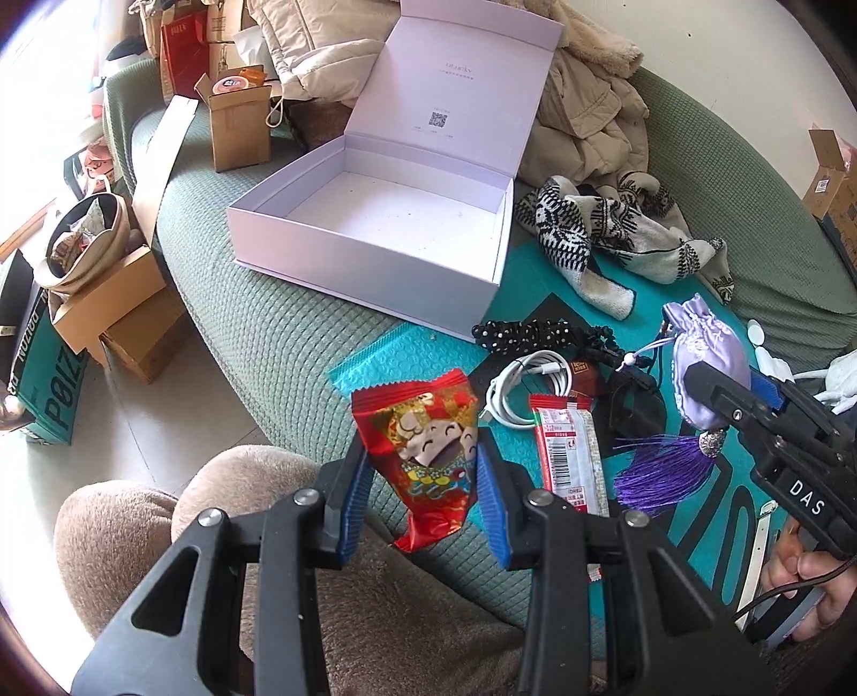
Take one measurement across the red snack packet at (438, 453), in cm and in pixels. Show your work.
Actual size ≈ 3.4 cm
Edges: (380, 472), (476, 441)
Apparent size = √((476 − 380)² + (472 − 441)²) = 101 px
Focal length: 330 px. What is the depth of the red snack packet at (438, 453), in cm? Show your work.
Distance = focal length × actual size ÷ apparent size = 330 × 3.4 ÷ 101 = 11.1 cm
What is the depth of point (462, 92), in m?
0.329
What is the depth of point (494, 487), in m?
0.086
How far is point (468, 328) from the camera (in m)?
0.250
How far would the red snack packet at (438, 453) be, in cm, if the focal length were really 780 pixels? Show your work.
Distance = focal length × actual size ÷ apparent size = 780 × 3.4 ÷ 101 = 26.3 cm
